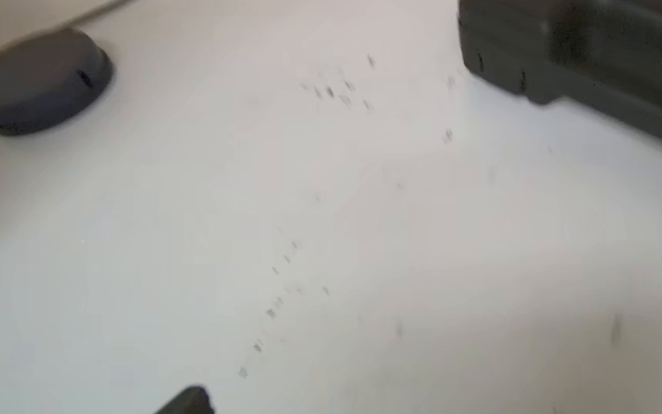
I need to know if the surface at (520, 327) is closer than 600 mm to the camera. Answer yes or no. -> Yes.
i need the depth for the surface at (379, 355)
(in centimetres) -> 25.6 cm.
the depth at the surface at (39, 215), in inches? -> 14.3 in.
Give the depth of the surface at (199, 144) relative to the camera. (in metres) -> 0.369 m.
